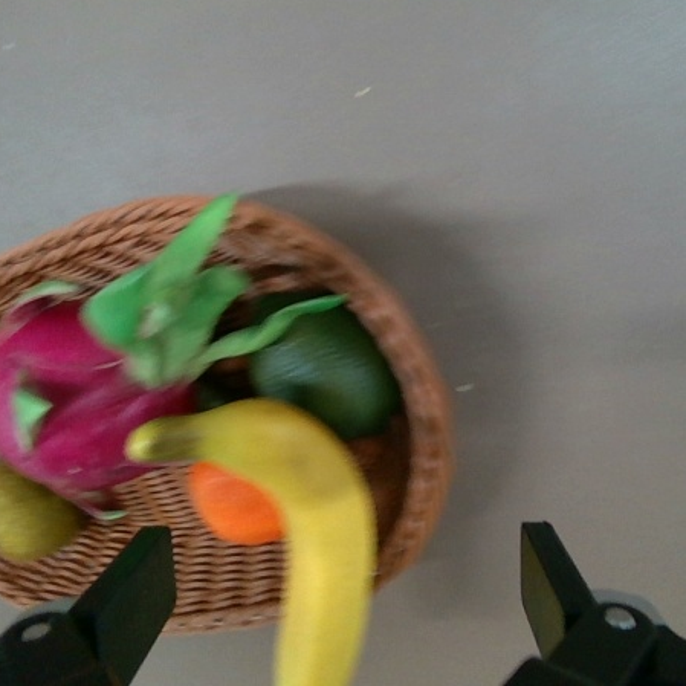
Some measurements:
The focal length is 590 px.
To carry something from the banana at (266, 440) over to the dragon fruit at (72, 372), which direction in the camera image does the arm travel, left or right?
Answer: left
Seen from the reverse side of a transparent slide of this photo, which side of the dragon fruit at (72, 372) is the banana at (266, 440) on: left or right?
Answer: left
